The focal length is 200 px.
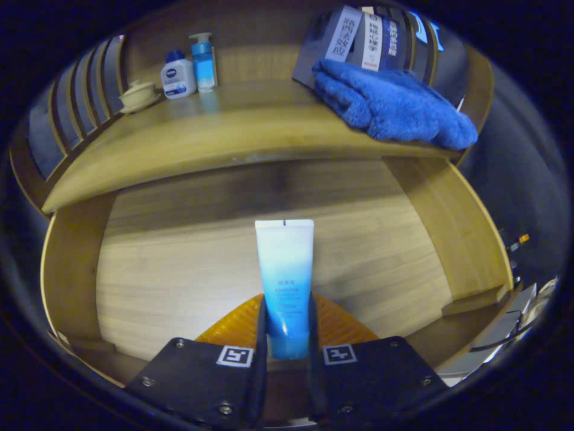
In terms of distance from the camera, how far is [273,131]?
0.486 ft

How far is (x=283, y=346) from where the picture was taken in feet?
0.338

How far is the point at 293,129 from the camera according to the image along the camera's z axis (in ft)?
0.499

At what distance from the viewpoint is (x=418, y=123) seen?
12.2 centimetres

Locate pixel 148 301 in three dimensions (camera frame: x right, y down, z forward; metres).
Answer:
(-0.170, 0.117, 0.172)

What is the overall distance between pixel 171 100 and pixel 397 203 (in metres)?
0.451

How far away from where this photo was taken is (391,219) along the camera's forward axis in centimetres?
25.2

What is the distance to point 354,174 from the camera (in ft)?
0.992

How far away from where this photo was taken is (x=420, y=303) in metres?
0.180

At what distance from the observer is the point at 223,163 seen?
0.428 ft

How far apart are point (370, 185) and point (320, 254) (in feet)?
0.519

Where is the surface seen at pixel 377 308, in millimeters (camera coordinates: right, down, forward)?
(102, 119, 181)

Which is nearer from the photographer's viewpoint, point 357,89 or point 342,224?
point 357,89

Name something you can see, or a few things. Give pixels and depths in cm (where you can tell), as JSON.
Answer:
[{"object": "white bottle", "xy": [177, 75]}, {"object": "tube", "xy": [284, 281], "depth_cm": 11.7}, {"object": "cream bowl", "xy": [139, 94]}, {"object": "deep blue towel", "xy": [392, 105], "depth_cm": 11.6}, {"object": "tan wooden bench", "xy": [188, 143], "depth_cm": 13.8}]

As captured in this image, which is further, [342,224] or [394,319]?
[342,224]

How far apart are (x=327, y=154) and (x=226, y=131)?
0.287ft

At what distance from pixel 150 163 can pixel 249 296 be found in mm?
174

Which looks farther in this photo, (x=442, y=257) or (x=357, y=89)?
(x=442, y=257)
